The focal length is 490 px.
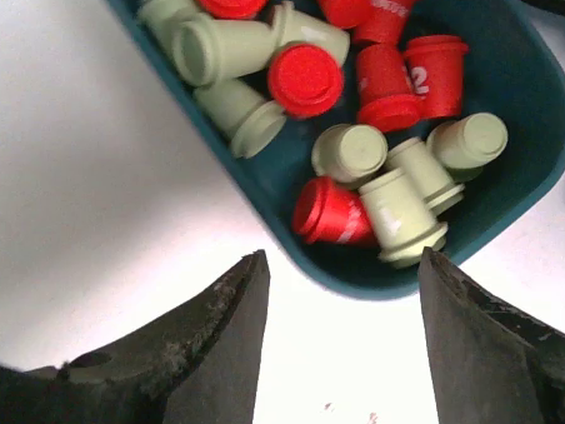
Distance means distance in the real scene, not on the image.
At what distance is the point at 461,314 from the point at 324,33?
19.7 centimetres

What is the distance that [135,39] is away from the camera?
213 millimetres

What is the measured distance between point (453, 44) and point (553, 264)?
146mm

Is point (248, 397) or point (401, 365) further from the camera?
point (401, 365)

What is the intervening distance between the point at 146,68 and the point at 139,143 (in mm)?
42

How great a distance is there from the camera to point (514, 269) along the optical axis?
284 millimetres

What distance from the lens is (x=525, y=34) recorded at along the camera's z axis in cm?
23.0

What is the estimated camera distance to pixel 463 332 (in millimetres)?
95

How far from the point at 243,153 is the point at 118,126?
7.2cm

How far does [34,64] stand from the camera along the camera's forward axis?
270 mm

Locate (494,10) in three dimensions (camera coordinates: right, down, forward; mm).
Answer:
(107, -102, 237)

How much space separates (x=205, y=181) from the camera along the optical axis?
27.1 cm

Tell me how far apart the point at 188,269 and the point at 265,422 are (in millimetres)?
92

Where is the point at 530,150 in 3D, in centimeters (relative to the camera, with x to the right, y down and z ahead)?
(13.2, -3.2, 25.1)

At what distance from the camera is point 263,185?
0.893ft

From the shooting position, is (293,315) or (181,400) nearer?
(181,400)

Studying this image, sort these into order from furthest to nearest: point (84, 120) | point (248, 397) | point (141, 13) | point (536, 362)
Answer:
point (84, 120)
point (141, 13)
point (248, 397)
point (536, 362)

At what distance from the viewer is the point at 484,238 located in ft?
0.723

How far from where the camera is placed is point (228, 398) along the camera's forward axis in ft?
0.316

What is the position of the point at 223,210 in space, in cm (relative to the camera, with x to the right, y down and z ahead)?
(-3.2, -0.1, 27.1)

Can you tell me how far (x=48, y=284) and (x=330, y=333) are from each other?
0.152 meters

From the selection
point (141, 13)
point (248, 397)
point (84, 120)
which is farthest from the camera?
point (84, 120)

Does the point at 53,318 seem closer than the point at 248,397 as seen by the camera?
No
